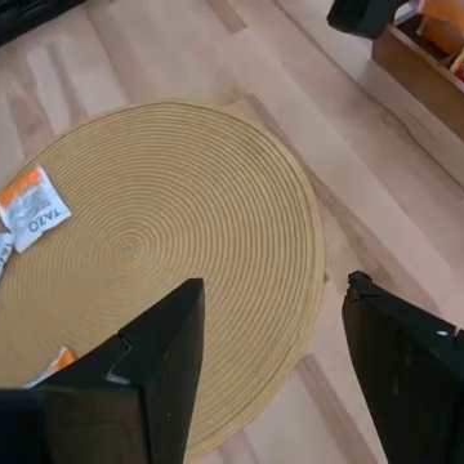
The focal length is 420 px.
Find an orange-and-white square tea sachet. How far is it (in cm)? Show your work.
Location: (32, 208)
Opposite edges: (6, 224), (56, 191)
Span in pixels = √((56 - 6)² + (224 - 191)²) = 60 px
True span ≈ 6.3 cm
Depth = focal length · true span / span in pixels = 420 · 6.3 / 60 = 44.1 cm
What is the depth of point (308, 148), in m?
0.413
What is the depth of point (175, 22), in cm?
53.2
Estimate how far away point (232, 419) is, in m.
0.319
